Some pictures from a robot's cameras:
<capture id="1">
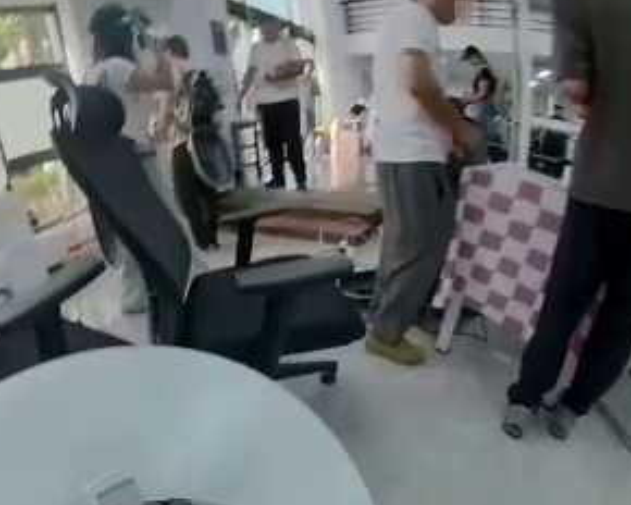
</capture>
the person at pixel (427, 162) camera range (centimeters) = 135
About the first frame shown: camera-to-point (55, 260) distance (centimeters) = 229
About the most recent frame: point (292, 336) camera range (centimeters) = 78
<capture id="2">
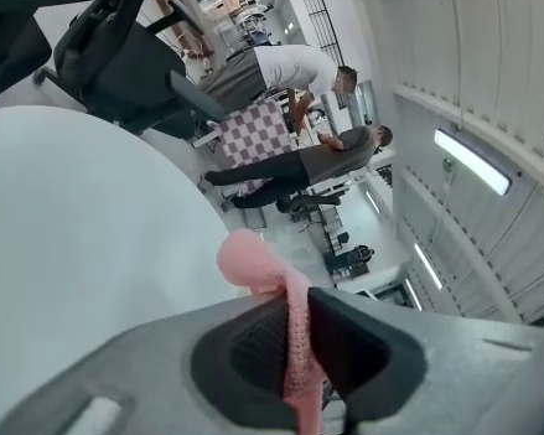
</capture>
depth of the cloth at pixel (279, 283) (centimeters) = 11
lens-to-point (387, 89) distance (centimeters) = 253
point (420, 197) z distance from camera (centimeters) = 318
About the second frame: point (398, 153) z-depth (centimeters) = 333
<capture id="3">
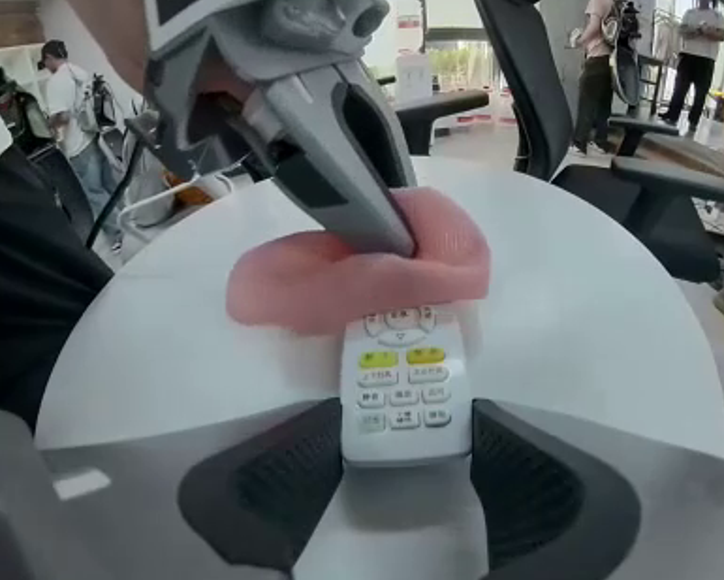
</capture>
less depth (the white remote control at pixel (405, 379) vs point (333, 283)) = white remote control at pixel (405, 379)
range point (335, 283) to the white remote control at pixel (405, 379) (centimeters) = 6
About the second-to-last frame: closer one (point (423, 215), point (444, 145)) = point (444, 145)
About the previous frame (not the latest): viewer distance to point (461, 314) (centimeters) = 271
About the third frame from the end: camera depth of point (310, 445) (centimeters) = 27
